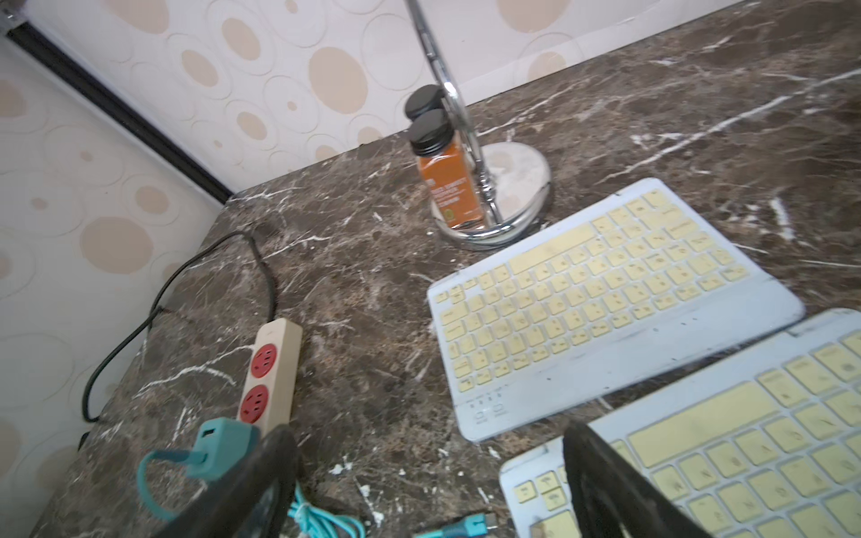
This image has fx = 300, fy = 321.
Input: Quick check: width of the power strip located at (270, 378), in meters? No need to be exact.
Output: approximately 0.05 m
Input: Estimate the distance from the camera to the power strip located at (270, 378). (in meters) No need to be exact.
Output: approximately 0.33 m
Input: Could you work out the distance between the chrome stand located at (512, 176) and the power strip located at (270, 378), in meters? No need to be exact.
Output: approximately 0.34 m
